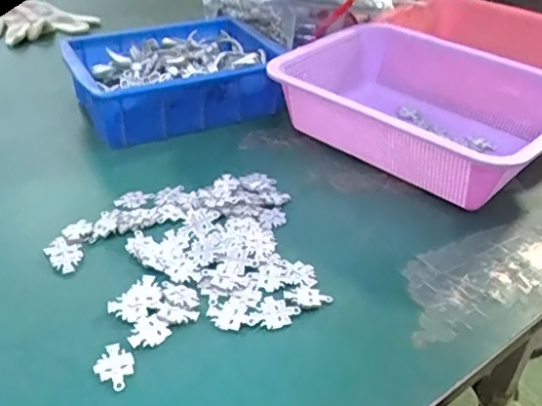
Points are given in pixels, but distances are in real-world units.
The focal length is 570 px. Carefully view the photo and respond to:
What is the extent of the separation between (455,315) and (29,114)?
554 millimetres

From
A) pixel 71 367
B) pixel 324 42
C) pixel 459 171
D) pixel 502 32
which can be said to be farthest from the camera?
pixel 502 32

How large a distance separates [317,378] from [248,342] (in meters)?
0.06

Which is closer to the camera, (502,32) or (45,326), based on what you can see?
(45,326)

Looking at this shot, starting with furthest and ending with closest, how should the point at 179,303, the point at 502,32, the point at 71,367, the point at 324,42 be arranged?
the point at 502,32
the point at 324,42
the point at 179,303
the point at 71,367

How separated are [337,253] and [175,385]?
0.18m

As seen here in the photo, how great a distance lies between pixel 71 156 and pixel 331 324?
1.169ft

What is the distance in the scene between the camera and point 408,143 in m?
0.53

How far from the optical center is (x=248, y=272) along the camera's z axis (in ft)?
1.53

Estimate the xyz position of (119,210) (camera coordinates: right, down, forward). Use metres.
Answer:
(-0.140, 0.007, 0.523)

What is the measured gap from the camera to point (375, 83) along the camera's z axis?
72.6cm

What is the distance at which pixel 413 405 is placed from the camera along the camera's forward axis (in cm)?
37.5

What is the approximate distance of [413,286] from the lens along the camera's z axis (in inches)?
18.37

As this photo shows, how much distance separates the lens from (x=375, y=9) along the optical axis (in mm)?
718

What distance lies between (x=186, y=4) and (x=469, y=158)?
770mm

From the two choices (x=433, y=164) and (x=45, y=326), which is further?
(x=433, y=164)

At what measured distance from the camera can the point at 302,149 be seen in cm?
63.8

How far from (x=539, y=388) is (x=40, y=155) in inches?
47.04

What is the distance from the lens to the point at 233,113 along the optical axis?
0.67m

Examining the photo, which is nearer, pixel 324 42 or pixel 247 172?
pixel 247 172

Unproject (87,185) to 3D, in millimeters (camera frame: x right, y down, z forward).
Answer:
(-184, -17, 567)

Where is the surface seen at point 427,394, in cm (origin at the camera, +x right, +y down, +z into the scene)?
(10.5, 12.8, 38.0)

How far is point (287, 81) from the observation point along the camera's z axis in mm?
607
